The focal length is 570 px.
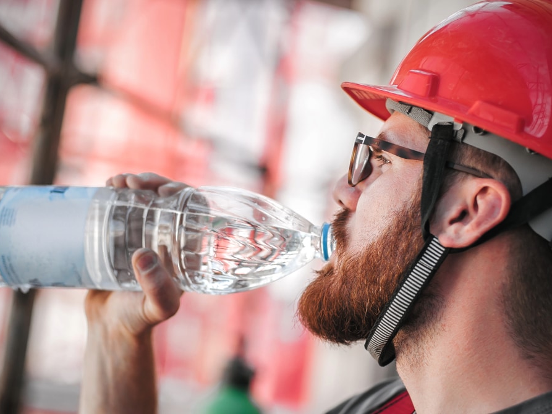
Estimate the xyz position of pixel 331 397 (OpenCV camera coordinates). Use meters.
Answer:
(0.57, 1.96, 5.82)

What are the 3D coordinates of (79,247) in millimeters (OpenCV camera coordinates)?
(-621, 128, 1806)

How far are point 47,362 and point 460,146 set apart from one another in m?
7.70

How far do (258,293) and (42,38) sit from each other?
4.62 meters

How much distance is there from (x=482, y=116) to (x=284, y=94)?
7487 mm

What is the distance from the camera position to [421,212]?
1.36 metres

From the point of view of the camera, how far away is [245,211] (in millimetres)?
2199

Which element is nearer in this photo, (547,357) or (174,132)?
(547,357)

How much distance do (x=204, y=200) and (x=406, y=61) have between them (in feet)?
3.07

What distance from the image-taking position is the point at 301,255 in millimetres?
2206

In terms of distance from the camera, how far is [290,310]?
26.1 ft

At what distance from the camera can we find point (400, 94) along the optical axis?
1415 mm

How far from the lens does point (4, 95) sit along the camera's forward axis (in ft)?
23.0

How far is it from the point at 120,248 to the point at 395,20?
410cm

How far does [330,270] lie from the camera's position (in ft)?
5.16

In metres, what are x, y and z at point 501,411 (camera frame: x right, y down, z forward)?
(0.50, 0.46, 1.25)

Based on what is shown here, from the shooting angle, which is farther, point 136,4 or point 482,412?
point 136,4

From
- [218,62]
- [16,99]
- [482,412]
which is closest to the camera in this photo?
[482,412]

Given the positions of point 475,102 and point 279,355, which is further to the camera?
point 279,355

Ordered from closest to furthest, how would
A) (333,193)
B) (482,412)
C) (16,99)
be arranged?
(482,412) → (333,193) → (16,99)

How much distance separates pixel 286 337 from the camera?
27.2 ft

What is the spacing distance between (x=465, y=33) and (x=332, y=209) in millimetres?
5183

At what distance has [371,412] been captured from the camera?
175 cm
